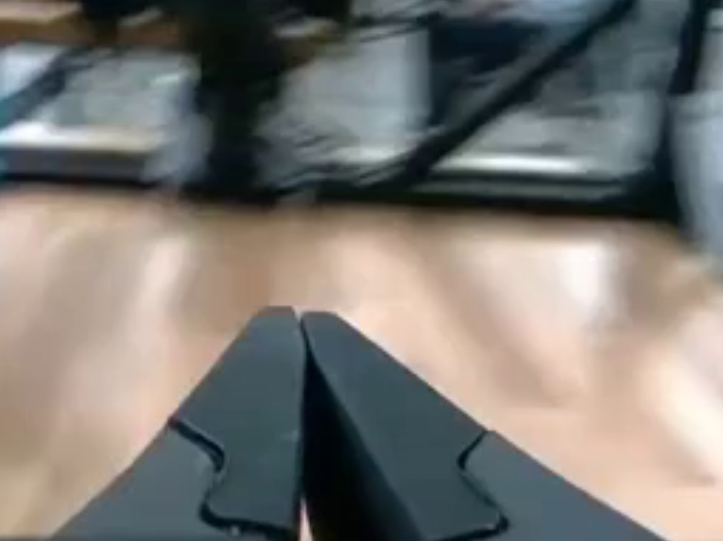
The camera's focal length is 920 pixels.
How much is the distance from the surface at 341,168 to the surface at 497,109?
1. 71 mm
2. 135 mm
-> 2. 135 mm
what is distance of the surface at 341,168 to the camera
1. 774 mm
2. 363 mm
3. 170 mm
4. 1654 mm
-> 1. 774 mm
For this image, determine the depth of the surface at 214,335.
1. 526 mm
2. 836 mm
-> 1. 526 mm
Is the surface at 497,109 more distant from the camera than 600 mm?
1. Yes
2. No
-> 1. Yes
